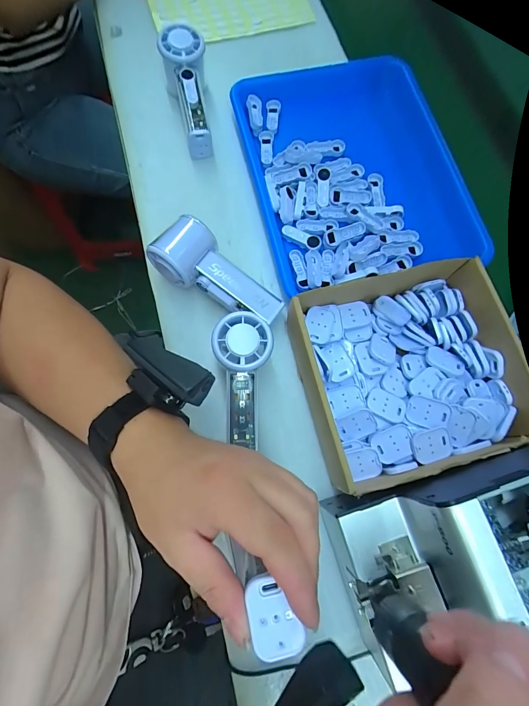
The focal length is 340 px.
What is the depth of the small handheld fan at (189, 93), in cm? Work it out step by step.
Edges: (183, 23), (193, 159)
Physical size ~ 17.0 cm
Size in pixels = sqrt((193 - 183)**2 + (159 - 23)**2) = 136 px
Depth = focal length * physical size / size in pixels = 340 * 17.0 / 136 = 42.5 cm
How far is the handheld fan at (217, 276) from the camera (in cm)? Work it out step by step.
Edges: (170, 225), (270, 324)
Physical size ~ 15.1 cm
Size in pixels = sqrt((270 - 170)**2 + (324 - 225)**2) = 141 px
Depth = focal length * physical size / size in pixels = 340 * 15.1 / 141 = 36.4 cm
